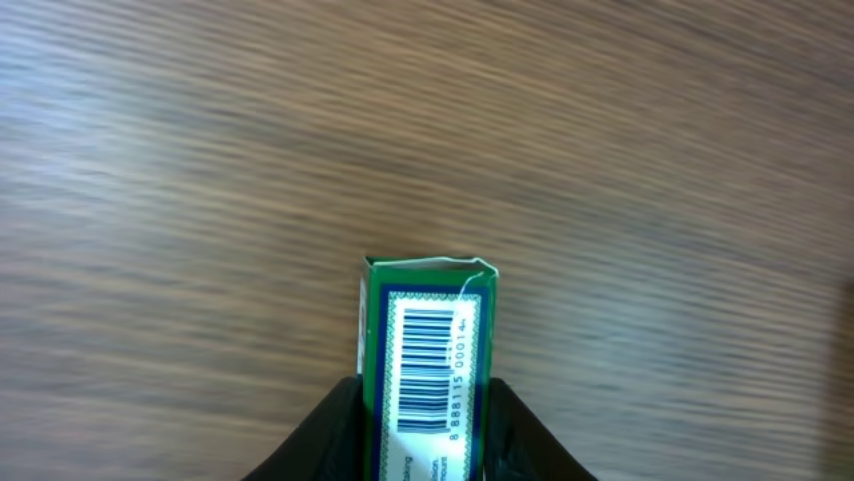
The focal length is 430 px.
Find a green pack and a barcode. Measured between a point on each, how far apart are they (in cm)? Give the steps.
Green pack: pixel (429, 295), depth ≈ 8.2 cm
Barcode: pixel (424, 366), depth ≈ 8.3 cm
Offset across the image ≈ 1.4 cm
Depth offset = 8.3 - 8.2 = 0.1 cm
Straight-line distance = sqrt(offset across the image^2 + depth offset^2) = sqrt(1.4^2 + 0.1^2) = 1.4 cm
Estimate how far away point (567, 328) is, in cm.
12.3
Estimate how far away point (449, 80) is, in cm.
11.4
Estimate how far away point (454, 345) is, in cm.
8.3
